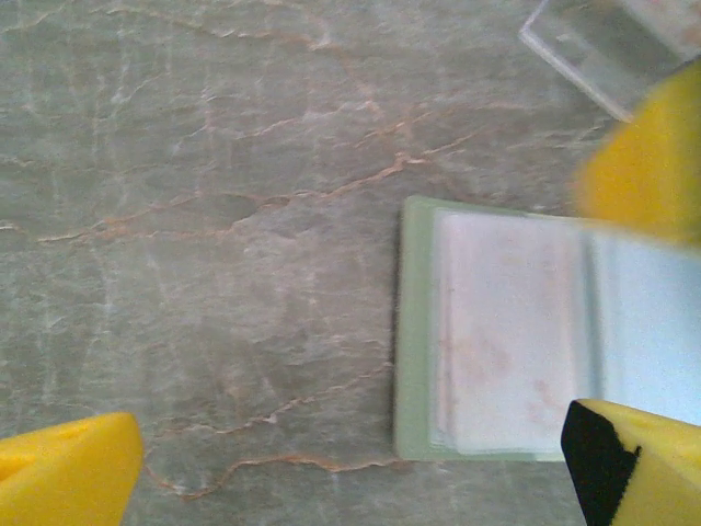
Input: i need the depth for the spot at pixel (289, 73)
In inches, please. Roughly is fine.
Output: Roughly 8in.
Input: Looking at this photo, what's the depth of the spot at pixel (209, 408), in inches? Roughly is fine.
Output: The spot at pixel (209, 408) sits about 6in away.
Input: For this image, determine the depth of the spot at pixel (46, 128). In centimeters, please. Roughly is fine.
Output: 17cm from the camera.
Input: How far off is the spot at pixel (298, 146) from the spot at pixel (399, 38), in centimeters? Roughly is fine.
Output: ~8cm
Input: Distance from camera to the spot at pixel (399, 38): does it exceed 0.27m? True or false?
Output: false
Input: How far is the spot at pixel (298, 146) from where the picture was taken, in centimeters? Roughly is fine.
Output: 19cm.
